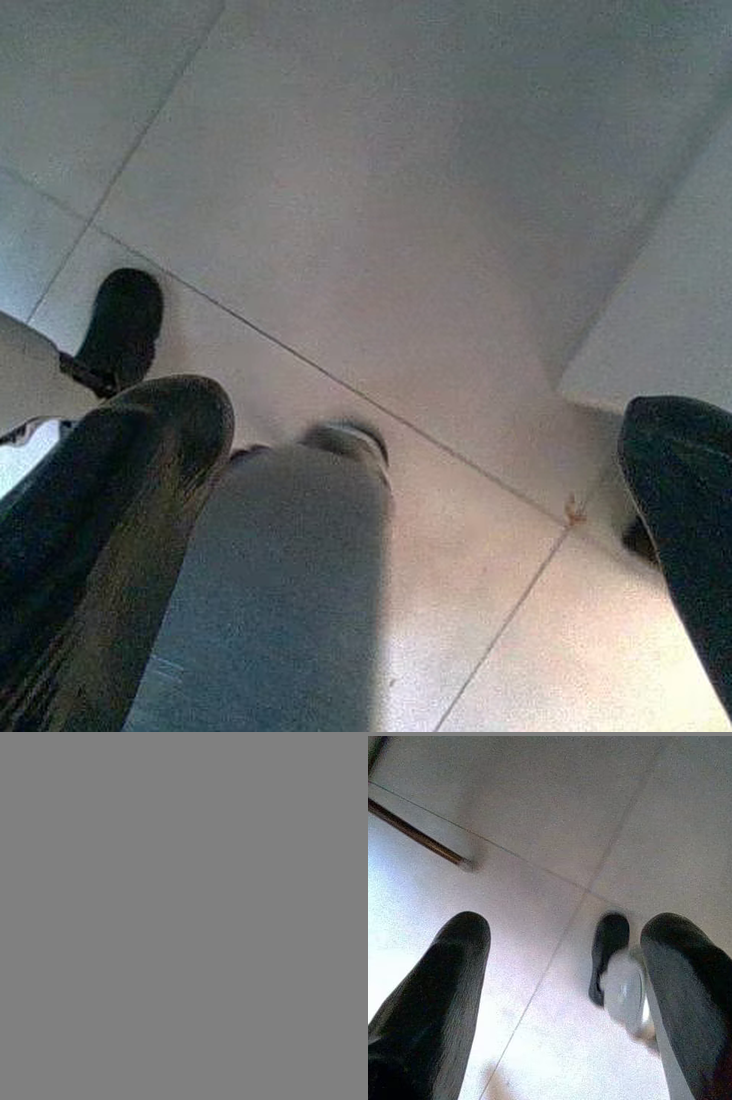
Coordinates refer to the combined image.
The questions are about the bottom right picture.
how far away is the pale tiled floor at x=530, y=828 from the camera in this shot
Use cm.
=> 62 cm
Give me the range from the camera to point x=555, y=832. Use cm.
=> 62 cm
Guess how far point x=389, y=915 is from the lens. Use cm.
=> 64 cm
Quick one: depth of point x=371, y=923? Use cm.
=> 64 cm
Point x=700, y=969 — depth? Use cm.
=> 7 cm
